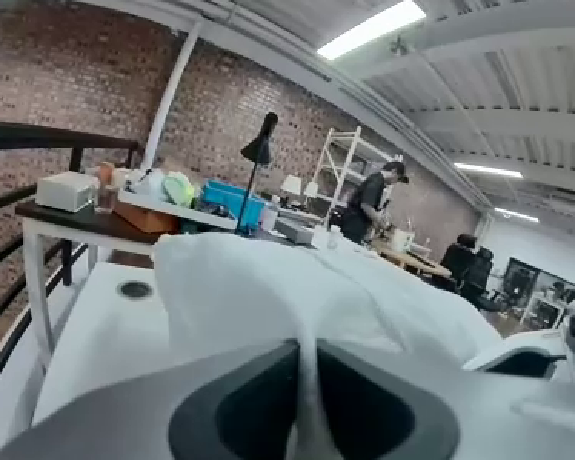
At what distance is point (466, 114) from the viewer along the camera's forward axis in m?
2.239

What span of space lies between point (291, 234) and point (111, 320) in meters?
0.944

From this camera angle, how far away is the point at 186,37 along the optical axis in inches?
83.56

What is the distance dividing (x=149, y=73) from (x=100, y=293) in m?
2.838

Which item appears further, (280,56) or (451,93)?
(280,56)

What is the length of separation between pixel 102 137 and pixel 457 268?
13.036ft

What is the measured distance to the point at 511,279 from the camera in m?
4.059

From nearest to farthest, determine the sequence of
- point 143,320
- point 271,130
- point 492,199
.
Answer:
point 143,320 → point 271,130 → point 492,199

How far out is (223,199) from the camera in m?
1.063

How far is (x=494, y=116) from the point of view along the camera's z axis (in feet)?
7.459

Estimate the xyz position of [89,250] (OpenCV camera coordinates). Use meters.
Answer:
(-1.192, 0.123, 1.176)

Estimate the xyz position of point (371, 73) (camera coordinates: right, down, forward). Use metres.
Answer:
(0.977, -1.864, 2.345)

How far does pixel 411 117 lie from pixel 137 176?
421.2 cm

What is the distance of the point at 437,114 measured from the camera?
9.994 ft

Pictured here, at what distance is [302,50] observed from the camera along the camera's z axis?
2.343 metres

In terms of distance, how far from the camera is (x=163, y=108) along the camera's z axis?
217.5 centimetres

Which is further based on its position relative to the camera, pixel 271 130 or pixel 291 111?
pixel 291 111

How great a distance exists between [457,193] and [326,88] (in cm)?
436.4

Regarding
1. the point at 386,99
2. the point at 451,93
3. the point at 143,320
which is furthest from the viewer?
the point at 386,99

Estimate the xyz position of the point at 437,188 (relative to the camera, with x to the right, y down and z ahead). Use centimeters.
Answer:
(333.6, -92.7, 458.5)

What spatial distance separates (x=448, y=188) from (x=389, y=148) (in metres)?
2.292

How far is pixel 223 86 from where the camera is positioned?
2475mm
